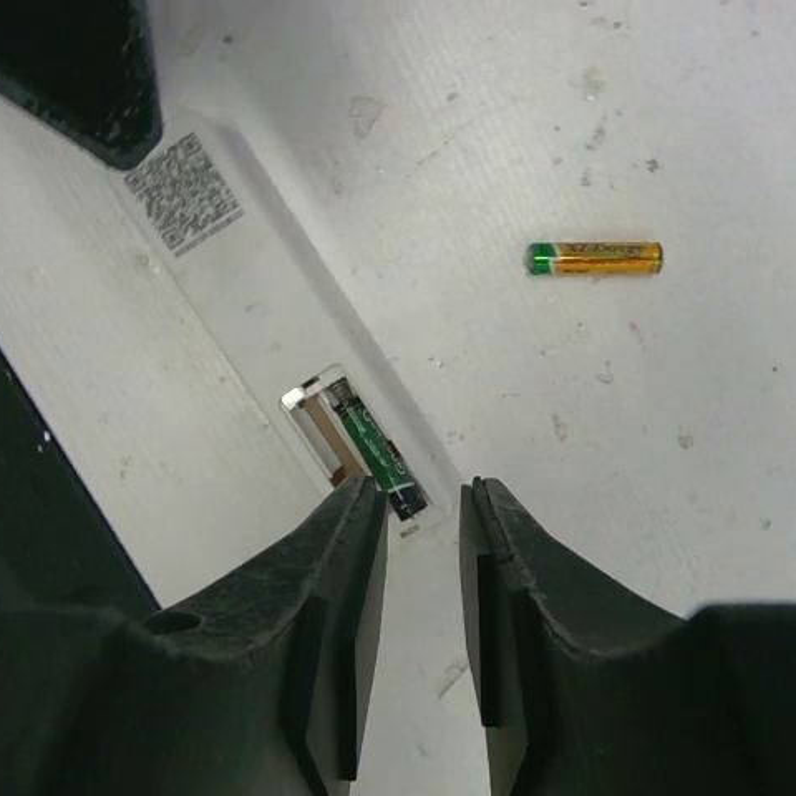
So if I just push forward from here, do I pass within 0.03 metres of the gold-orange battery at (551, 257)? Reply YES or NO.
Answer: NO
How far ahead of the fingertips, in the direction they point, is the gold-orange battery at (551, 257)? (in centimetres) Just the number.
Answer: 10.1
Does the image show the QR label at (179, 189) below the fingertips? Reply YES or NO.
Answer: NO
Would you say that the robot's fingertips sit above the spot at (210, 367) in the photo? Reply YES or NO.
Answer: NO
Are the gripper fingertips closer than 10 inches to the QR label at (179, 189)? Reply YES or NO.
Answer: YES
